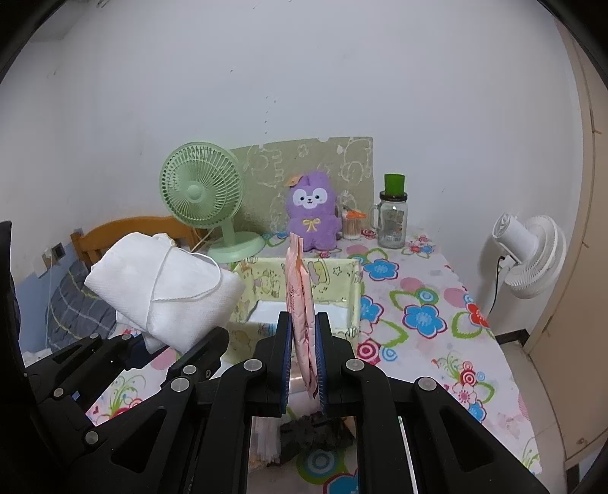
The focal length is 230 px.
Would an on-camera flash light the purple plush toy more strongly than the pink packet at [298, 292]?
=> no
With image rows numbered from the top starting at zero, is the row number of the purple plush toy smaller than that of the pink packet at [298, 292]?
=> yes
